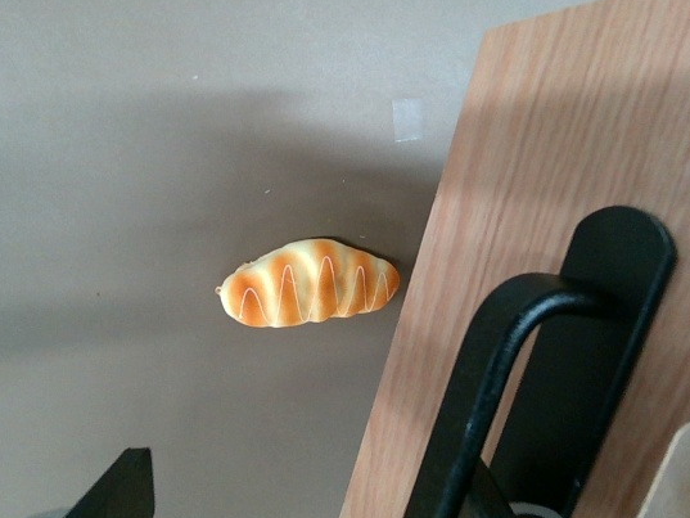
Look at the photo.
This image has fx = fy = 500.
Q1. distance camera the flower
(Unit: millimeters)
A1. This photo doesn't show any flower.

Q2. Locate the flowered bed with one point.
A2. I don't see the flowered bed anywhere in the frame.

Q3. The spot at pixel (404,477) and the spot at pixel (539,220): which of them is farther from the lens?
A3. Probably the spot at pixel (404,477).

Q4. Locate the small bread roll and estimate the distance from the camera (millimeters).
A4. (310,283), 345 mm

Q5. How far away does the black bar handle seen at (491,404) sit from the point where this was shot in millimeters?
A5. Looks like 118 mm.

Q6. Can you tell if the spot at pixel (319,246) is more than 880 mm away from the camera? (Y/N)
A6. N

